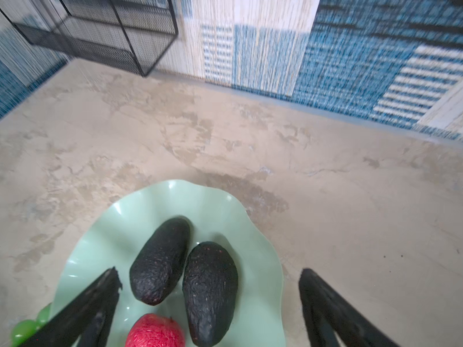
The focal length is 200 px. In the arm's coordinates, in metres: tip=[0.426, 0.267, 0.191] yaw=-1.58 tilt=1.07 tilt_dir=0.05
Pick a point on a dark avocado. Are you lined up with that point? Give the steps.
Dark avocado: at (211, 278)
Spot straight below the gripper: (220, 299)
Offset right in the image ≈ -0.009 m
Offset up in the image ≈ 0.017 m
Image right, in the arm's axes = (cos(yaw), sin(yaw)) = (cos(-1.58), sin(-1.58)) = (-0.009, -1.000)
Image up, in the arm's axes = (-sin(yaw), cos(yaw)) = (1.000, -0.009)
Move = offset right · image right + offset up · image up = -0.009 · (-0.009, -1.000) + 0.017 · (1.000, -0.009) = (0.017, 0.009) m
Goal = tip + move = (0.426, 0.267) + (0.017, 0.009) = (0.443, 0.276) m
Length of the move = √(0.017² + 0.009²) = 0.019 m
Lined up (within 0.02 m)? 0.019 < 0.02, so yes
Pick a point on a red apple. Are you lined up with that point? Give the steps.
Red apple: at (155, 331)
Spot straight below the gripper: (220, 299)
Offset right in the image ≈ -0.063 m
Offset up in the image ≈ -0.025 m
Image right, in the arm's axes = (cos(yaw), sin(yaw)) = (cos(-1.58), sin(-1.58)) = (-0.009, -1.000)
Image up, in the arm's axes = (-sin(yaw), cos(yaw)) = (1.000, -0.009)
Move = offset right · image right + offset up · image up = -0.063 · (-0.009, -1.000) + (-0.025) · (1.000, -0.009) = (-0.024, 0.063) m
Goal = tip + move = (0.426, 0.267) + (-0.024, 0.063) = (0.402, 0.330) m
Length of the move = √((-0.024)² + 0.063²) = 0.067 m
Lined up (within 0.02 m)? 0.067 ≥ 0.02, so no
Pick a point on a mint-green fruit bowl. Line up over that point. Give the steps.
Mint-green fruit bowl: at (110, 245)
Spot straight below the gripper: (220, 299)
Offset right in the image ≈ -0.136 m
Offset up in the image ≈ 0.055 m
Image right, in the arm's axes = (cos(yaw), sin(yaw)) = (cos(-1.58), sin(-1.58)) = (-0.009, -1.000)
Image up, in the arm's axes = (-sin(yaw), cos(yaw)) = (1.000, -0.009)
Move = offset right · image right + offset up · image up = -0.136 · (-0.009, -1.000) + 0.055 · (1.000, -0.009) = (0.056, 0.136) m
Goal = tip + move = (0.426, 0.267) + (0.056, 0.136) = (0.482, 0.403) m
Length of the move = √(0.056² + 0.136²) = 0.147 m
Already lined up (within 0.02 m)? 0.147 ≥ 0.02, so no
